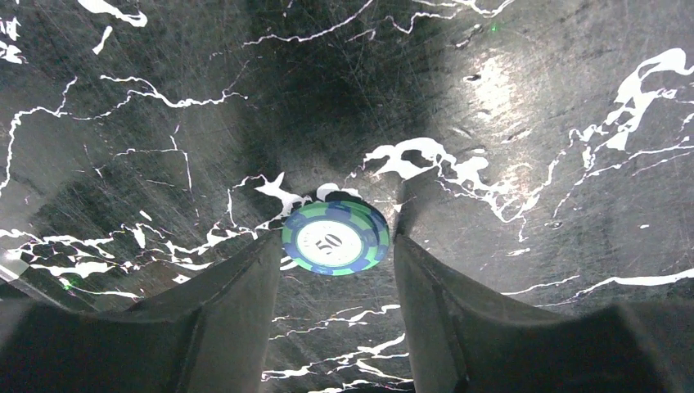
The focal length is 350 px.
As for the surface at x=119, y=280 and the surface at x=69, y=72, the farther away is the surface at x=119, y=280.
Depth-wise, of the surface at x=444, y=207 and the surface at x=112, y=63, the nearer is the surface at x=112, y=63.
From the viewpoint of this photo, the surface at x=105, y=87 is 116 millimetres away.
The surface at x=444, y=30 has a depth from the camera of 96 millimetres.
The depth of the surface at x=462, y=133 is 115 millimetres.
